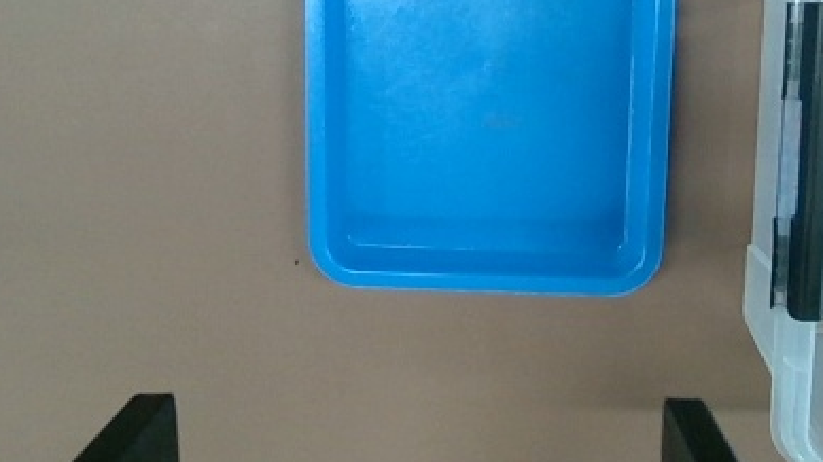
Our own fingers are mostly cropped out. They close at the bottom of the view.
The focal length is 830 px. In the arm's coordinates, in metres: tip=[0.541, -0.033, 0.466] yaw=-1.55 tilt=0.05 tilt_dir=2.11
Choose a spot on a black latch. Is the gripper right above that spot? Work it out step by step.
Black latch: pixel (819, 160)
Where the gripper would land: (483, 148)
Gap right in the image ≈ 0.190 m
Gap up in the image ≈ 0.014 m
Image right, in the arm's axes = (cos(yaw), sin(yaw)) = (cos(-1.55), sin(-1.55)) = (0.021, -1.000)
Image up, in the arm's axes = (-sin(yaw), cos(yaw)) = (1.000, 0.021)
Move = gap right × image right + gap up × image up = 0.190 × (0.021, -1.000) + 0.014 × (1.000, 0.021) = (0.018, -0.190) m
Target = tip + move = (0.541, -0.033) + (0.018, -0.190) = (0.559, -0.223) m
Length of the move = √(0.018² + (-0.190)²) = 0.191 m
Lined up (within 0.02 m)? 0.191 ≥ 0.02, so no
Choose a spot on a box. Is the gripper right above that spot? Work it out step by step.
Box: pixel (807, 424)
Where the gripper would land: (483, 148)
Gap right in the image ≈ 0.195 m
Gap up in the image ≈ -0.148 m
Image right, in the arm's axes = (cos(yaw), sin(yaw)) = (cos(-1.55), sin(-1.55)) = (0.021, -1.000)
Image up, in the arm's axes = (-sin(yaw), cos(yaw)) = (1.000, 0.021)
Move = gap right × image right + gap up × image up = 0.195 × (0.021, -1.000) + (-0.148) × (1.000, 0.021) = (-0.144, -0.198) m
Target = tip + move = (0.541, -0.033) + (-0.144, -0.198) = (0.397, -0.231) m
Length of the move = √((-0.144)² + (-0.198)²) = 0.245 m
Lined up (within 0.02 m)? 0.245 ≥ 0.02, so no
